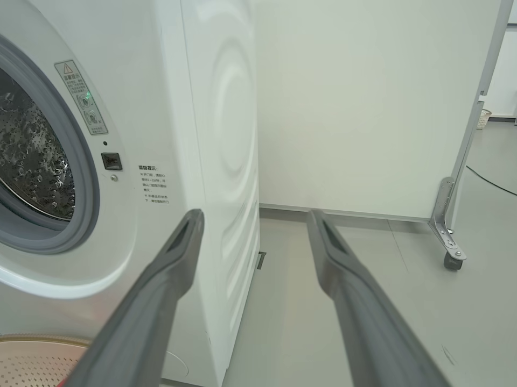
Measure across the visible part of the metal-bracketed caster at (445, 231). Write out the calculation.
Physical size ≈ 26.1 cm
Endpoints: (439, 186), (451, 269)
Size in pixels = sqrt((451 - 439)^2 + (269 - 186)^2) = 84 px
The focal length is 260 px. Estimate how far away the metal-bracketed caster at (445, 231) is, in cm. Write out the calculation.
Distance from the camera = focal length * physical size / size in pixels = 260 * 26.1 / 84 = 80.8 cm
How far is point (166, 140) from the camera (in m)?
0.269
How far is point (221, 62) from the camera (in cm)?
37.7
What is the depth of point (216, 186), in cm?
39.1
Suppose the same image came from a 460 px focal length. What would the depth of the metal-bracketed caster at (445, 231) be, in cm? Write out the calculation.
Distance from the camera = focal length * physical size / size in pixels = 460 * 26.1 / 84 = 142.9 cm
